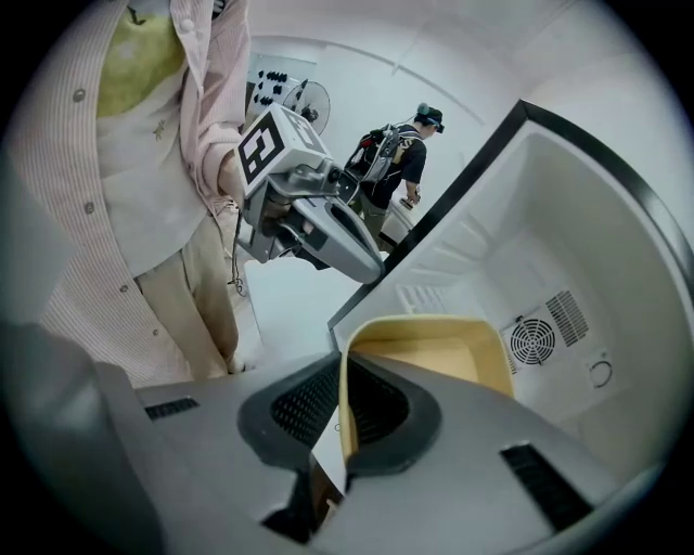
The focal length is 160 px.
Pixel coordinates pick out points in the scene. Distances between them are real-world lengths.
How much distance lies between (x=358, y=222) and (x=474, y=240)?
16.0 cm

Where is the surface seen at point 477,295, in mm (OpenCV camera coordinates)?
(258, 39, 274)

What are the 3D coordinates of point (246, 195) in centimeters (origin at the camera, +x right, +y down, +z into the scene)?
(-9.3, -7.4, 12.7)

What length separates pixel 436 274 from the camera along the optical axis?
23.7 centimetres

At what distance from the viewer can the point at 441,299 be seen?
267 millimetres

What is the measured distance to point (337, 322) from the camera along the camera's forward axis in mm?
323

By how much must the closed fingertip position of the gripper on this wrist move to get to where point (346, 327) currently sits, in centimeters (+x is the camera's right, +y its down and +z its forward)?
(0.4, 5.0, 20.6)

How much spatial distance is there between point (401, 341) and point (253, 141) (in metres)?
0.234

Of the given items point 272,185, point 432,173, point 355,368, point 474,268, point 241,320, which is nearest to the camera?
point 355,368

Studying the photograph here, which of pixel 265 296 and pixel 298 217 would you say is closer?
pixel 298 217

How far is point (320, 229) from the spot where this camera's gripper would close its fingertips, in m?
0.098

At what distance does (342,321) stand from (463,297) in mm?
249

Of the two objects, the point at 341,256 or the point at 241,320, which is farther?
the point at 241,320

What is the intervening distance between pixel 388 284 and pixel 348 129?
253.9 centimetres

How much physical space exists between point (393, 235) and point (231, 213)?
1.654m

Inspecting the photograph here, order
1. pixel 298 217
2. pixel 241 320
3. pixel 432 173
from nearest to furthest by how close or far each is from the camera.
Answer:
pixel 298 217 < pixel 241 320 < pixel 432 173

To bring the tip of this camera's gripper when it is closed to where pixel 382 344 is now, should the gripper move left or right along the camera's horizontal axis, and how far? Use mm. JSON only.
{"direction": "right", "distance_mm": 37}

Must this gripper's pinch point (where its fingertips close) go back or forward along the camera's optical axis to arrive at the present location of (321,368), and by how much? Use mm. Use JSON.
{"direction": "back", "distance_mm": 19}

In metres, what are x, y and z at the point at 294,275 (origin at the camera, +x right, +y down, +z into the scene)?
(-0.138, 0.001, 0.411)

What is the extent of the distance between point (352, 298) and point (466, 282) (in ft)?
0.770

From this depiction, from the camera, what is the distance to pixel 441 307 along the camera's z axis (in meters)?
0.253

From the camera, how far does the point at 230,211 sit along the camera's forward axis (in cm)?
145.3

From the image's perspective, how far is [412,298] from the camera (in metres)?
0.220

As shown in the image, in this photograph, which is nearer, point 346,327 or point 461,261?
point 461,261

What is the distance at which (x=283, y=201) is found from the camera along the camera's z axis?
0.136 m

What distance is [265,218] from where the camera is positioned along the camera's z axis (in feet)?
0.465

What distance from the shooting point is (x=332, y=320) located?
34.5 cm
